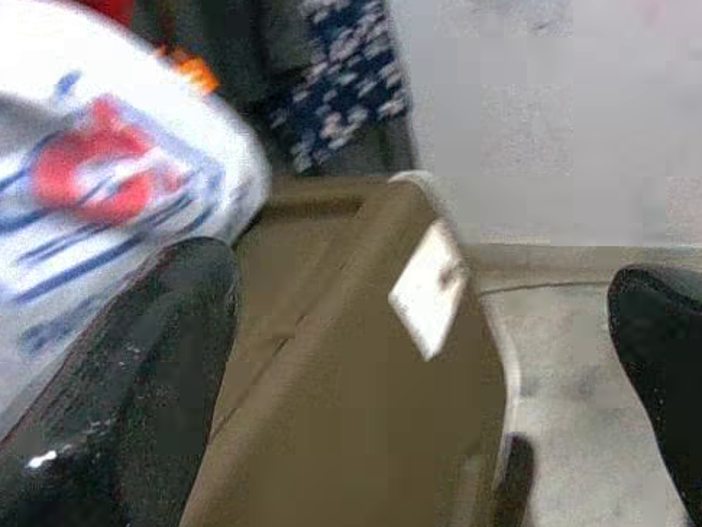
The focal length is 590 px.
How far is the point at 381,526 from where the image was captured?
0.908ft

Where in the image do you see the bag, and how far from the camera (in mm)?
(71,216), 302 mm

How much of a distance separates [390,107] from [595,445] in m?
0.746

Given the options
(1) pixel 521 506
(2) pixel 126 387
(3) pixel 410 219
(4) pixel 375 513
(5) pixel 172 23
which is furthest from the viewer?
(5) pixel 172 23

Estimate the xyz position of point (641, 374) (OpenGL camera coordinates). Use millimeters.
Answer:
(46, -18, -91)

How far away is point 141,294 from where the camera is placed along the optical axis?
7.6 centimetres

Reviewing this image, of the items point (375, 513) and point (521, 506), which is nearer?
point (375, 513)

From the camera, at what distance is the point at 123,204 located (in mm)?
305

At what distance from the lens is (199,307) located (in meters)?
0.081

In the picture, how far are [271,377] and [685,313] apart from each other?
20.2cm

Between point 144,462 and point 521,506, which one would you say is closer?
point 144,462

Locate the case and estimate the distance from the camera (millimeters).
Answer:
(358,391), 287 millimeters

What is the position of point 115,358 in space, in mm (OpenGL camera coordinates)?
(-25, -10, -65)

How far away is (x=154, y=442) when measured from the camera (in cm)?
7.0

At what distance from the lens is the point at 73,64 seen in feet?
1.058

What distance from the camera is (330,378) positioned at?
0.897 feet

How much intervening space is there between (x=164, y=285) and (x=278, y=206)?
0.378 meters

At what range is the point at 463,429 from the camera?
1.210 feet

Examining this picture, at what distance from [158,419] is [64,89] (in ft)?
0.900
